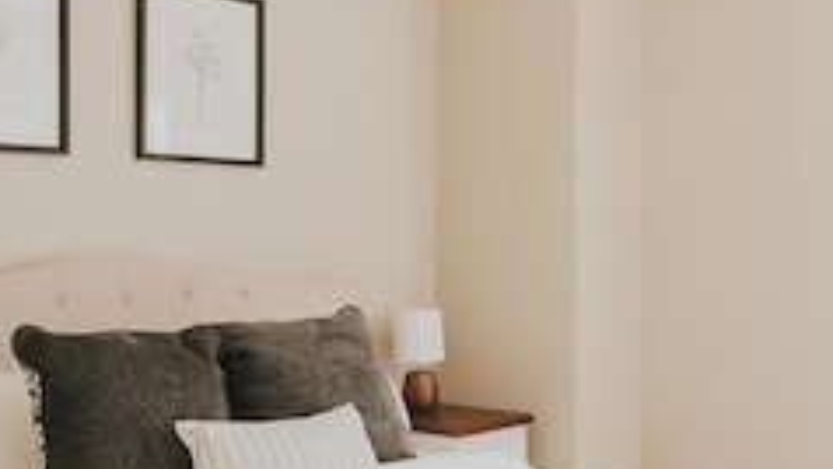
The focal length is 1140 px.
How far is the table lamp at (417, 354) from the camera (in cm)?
403.5
